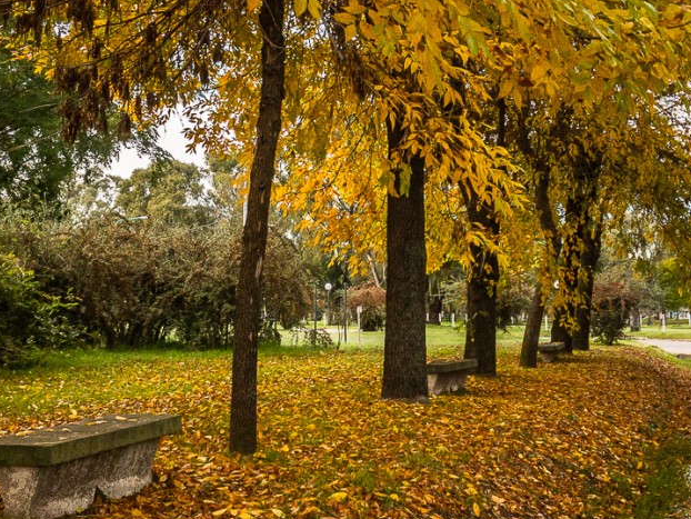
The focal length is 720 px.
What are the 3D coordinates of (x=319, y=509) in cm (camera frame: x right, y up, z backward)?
(-19, -174, -493)

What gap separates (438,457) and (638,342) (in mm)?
31885

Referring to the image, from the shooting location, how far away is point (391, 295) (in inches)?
377

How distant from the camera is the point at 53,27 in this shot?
24.8 ft

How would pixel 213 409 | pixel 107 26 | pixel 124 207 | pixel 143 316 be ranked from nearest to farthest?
1. pixel 107 26
2. pixel 213 409
3. pixel 143 316
4. pixel 124 207

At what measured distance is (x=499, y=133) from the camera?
13269mm

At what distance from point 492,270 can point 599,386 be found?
120 inches

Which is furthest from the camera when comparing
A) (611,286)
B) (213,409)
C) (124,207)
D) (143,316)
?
(124,207)

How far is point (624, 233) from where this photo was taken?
17.7 metres

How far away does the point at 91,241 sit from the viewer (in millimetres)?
15993

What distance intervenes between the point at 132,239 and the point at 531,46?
1389cm

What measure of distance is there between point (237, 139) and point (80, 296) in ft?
26.3

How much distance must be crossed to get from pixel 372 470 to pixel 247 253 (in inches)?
83.9

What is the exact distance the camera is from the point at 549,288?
1310 cm

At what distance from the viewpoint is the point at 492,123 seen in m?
12.6

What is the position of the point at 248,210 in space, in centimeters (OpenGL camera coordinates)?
(-86, 42, -631)

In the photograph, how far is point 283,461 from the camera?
6095 millimetres

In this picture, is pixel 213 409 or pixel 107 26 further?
pixel 213 409

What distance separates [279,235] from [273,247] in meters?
0.80

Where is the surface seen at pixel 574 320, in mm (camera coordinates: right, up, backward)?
(4802, -1311, -15335)

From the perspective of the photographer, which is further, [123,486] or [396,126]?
[396,126]

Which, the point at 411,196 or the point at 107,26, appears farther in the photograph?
the point at 411,196

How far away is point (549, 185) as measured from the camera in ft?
49.9
